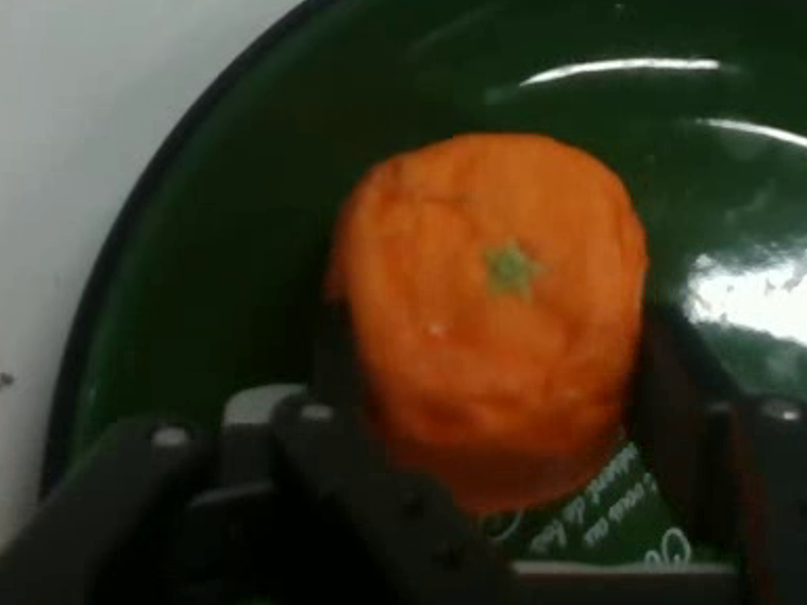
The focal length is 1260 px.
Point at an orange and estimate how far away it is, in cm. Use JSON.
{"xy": [491, 306], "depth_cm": 16.9}
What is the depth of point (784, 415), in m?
0.128
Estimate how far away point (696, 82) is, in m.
0.252
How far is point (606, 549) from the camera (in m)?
0.226
